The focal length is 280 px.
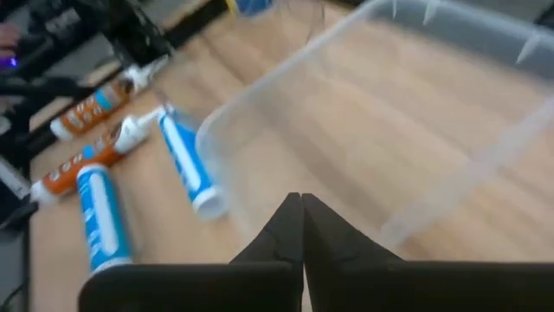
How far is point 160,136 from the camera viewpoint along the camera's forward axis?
0.520m

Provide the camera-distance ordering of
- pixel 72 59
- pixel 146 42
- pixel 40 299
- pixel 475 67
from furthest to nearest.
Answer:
pixel 72 59 → pixel 146 42 → pixel 40 299 → pixel 475 67

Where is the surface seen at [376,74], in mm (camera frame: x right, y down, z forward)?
(154, -124, 420)

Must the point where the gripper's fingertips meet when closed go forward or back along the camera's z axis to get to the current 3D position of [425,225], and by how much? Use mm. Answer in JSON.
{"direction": "forward", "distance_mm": 182}

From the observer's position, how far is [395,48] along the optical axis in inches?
17.13

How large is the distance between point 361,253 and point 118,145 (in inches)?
20.79

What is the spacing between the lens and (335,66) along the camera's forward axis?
0.458 metres

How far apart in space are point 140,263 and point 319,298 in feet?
1.261

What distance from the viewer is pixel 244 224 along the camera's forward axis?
36.5 centimetres

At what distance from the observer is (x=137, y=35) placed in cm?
61.8

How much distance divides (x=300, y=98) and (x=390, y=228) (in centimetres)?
23.9

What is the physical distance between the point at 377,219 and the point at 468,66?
0.248 metres

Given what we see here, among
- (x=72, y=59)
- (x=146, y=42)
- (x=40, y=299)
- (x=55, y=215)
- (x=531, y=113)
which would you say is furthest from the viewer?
(x=72, y=59)

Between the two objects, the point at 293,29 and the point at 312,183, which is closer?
the point at 312,183

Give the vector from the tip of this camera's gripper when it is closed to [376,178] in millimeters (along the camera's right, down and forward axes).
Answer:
(112, 7, 228)

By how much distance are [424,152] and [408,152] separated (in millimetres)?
18

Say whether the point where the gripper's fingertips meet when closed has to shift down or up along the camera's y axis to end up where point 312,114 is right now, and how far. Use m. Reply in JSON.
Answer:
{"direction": "up", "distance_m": 0.081}

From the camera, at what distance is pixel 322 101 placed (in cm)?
42.9

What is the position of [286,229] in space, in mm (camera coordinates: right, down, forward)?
(3, 19, 74)

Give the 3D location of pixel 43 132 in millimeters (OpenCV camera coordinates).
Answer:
(-552, -59, 665)

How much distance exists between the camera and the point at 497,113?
0.327 metres

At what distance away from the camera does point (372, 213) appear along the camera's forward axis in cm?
31.6

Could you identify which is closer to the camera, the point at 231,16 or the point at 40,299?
the point at 40,299

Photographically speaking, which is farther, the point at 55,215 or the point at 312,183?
the point at 55,215

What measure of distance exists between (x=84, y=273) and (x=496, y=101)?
1.994ft

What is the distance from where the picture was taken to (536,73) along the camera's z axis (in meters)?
0.333

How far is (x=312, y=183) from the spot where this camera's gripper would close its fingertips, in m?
0.257
